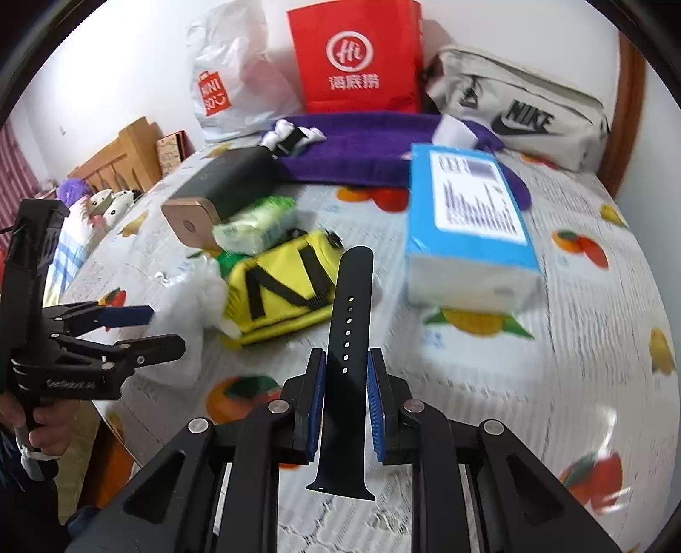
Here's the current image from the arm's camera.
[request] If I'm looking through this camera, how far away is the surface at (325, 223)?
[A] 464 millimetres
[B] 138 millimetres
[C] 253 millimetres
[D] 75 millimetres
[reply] [C] 253 millimetres
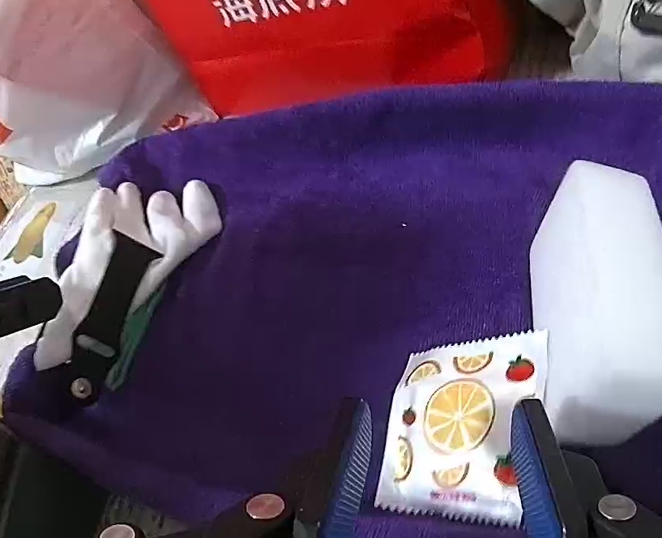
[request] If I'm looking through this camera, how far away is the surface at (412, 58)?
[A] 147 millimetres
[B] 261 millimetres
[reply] [B] 261 millimetres
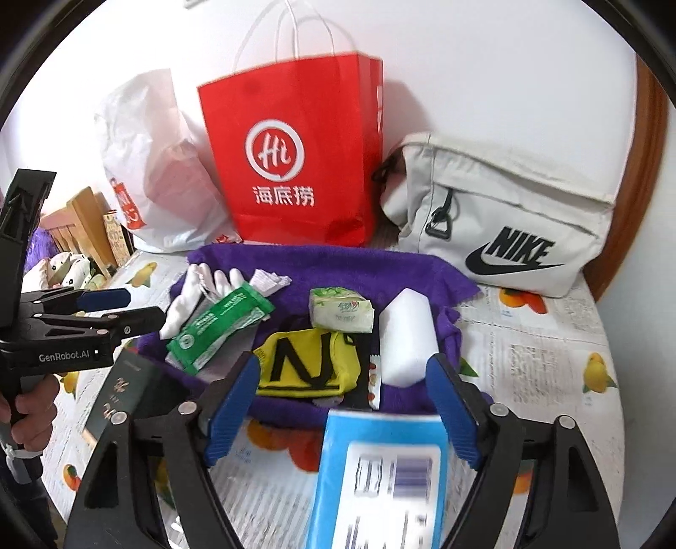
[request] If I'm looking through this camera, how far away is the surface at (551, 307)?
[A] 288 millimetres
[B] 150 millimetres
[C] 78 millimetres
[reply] [A] 288 millimetres
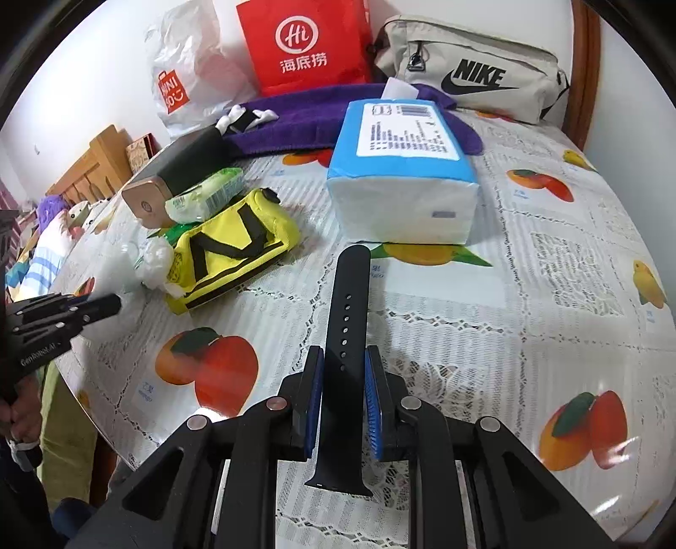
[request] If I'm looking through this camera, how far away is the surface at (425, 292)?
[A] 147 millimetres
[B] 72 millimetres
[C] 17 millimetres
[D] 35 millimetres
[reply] [A] 147 millimetres
